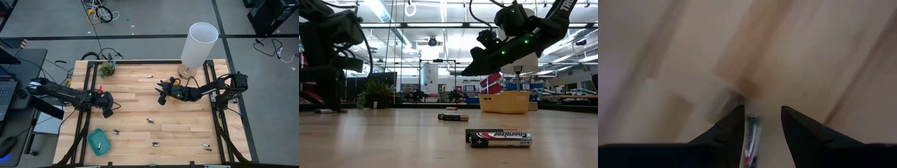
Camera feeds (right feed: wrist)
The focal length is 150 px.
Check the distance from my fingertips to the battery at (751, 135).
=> 21 mm
